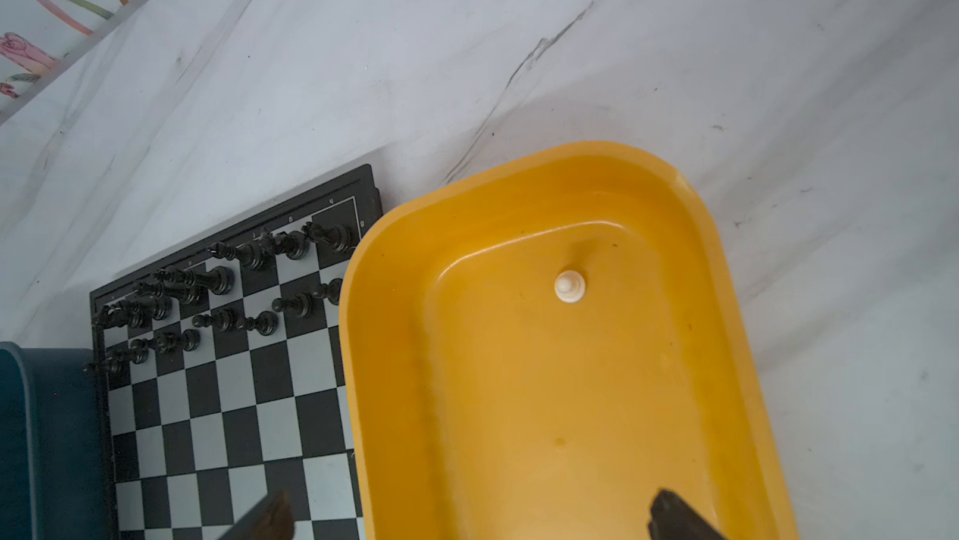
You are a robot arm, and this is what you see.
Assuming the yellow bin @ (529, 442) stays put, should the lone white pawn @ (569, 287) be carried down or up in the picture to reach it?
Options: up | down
down

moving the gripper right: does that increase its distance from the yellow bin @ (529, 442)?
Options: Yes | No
No

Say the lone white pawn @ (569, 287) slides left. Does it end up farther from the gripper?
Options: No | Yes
No

